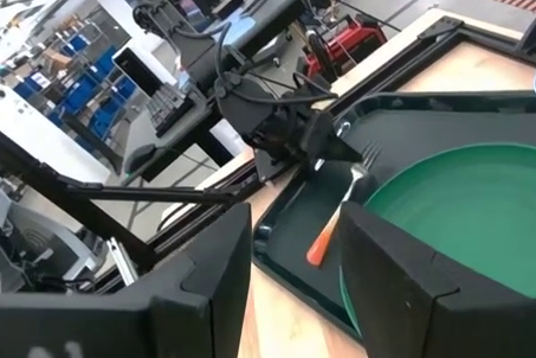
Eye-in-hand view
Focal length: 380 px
Input: How far apart are the fingertips and the orange handle?
[A] 43 centimeters
[B] 25 centimeters
Output: [A]
